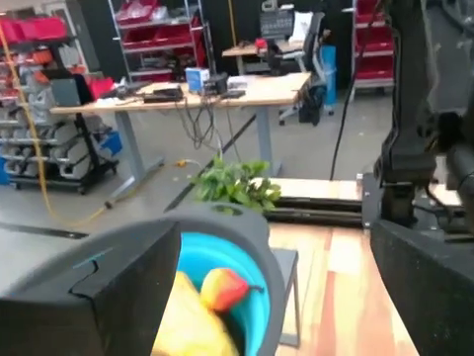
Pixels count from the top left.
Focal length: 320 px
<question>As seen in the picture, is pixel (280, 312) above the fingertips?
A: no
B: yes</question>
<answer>A</answer>
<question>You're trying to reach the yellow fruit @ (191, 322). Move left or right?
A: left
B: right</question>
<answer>A</answer>
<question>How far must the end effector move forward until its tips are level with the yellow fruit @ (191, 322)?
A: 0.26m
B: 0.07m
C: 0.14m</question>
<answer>B</answer>
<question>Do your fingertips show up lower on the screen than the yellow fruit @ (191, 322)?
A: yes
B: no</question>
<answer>B</answer>
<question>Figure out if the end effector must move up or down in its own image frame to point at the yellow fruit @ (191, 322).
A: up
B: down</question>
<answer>B</answer>
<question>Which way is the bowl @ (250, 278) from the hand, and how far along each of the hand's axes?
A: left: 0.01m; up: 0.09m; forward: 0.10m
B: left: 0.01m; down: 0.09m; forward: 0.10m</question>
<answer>B</answer>
